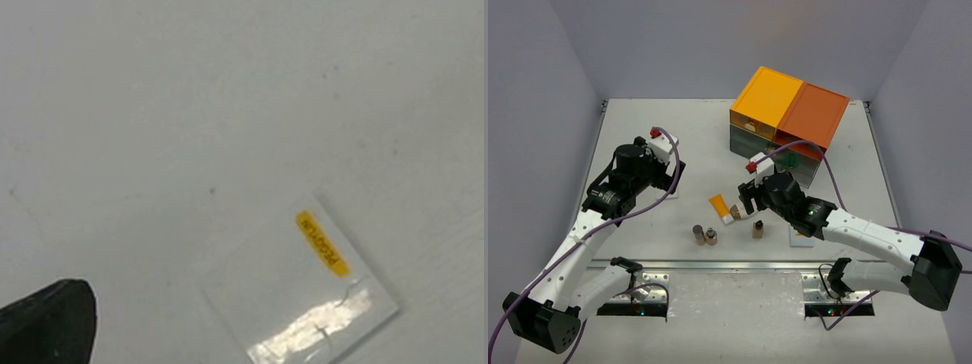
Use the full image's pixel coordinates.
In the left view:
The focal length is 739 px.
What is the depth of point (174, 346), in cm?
38.7
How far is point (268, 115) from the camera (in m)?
0.401
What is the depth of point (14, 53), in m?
0.440
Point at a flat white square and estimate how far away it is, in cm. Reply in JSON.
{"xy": [298, 319], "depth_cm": 36.6}
